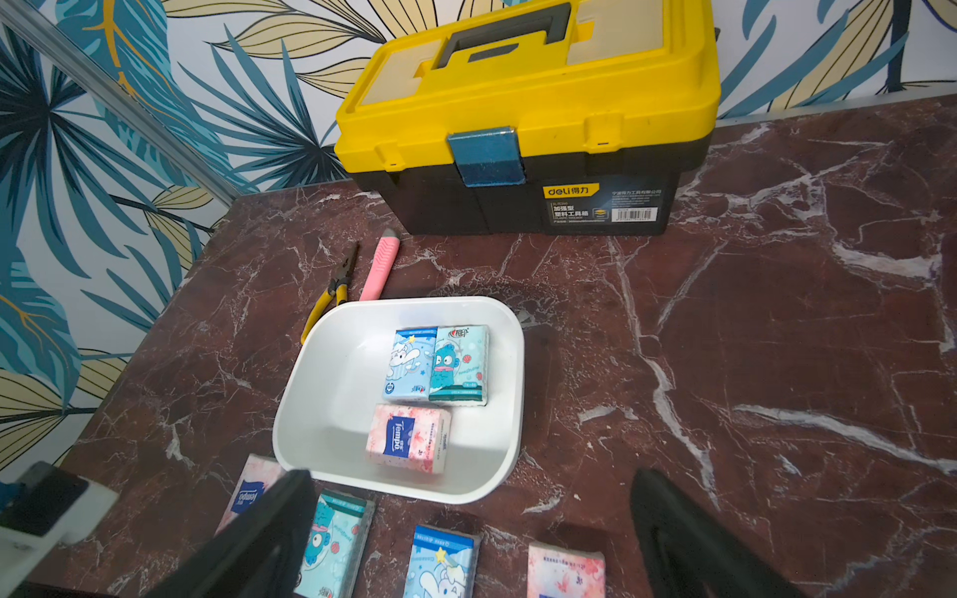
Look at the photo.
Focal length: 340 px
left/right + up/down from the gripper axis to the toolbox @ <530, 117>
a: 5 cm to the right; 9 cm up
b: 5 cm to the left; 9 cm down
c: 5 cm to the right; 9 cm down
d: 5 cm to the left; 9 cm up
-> a
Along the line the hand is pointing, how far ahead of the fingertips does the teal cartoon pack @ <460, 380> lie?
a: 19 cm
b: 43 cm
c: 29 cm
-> a
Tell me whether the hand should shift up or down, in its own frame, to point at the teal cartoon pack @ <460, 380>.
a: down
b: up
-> a
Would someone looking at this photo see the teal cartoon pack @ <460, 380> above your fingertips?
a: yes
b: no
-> a
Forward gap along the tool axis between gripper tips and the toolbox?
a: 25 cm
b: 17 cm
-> a
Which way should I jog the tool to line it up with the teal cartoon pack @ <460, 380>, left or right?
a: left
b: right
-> a
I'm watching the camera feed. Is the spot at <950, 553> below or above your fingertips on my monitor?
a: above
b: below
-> b
